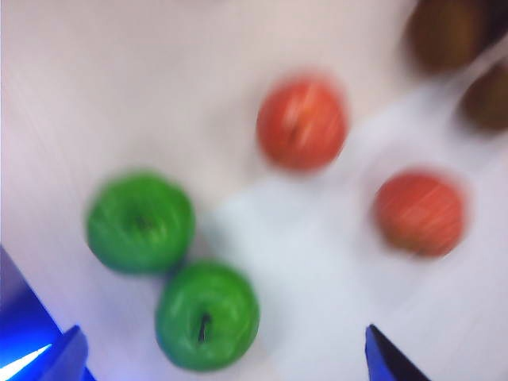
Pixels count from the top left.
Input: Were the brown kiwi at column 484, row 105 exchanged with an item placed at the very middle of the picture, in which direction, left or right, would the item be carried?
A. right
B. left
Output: A.
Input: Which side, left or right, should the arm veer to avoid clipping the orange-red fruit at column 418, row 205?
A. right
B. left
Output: B.
